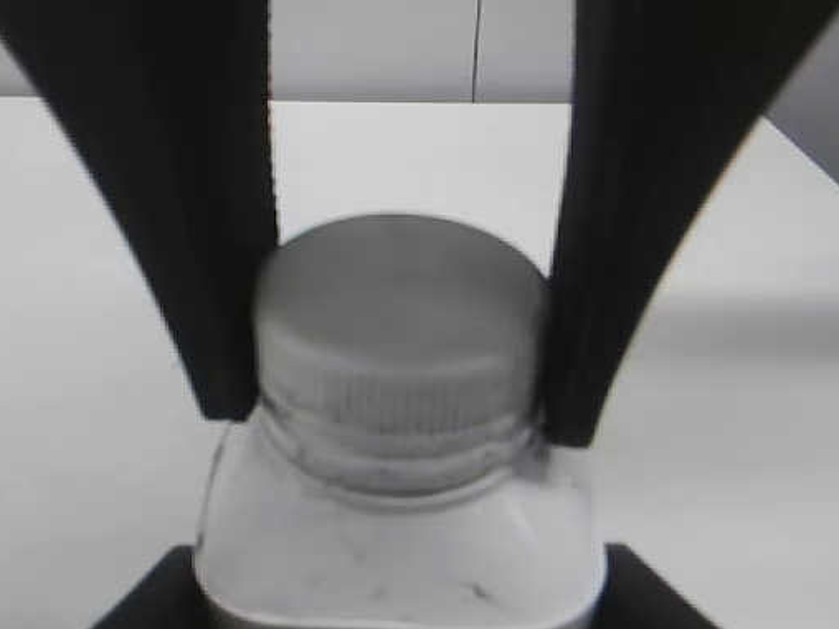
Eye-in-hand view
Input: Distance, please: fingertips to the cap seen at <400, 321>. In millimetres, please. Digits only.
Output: 49
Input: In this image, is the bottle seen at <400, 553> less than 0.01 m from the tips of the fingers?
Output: no
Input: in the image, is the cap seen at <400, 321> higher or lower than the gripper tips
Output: higher
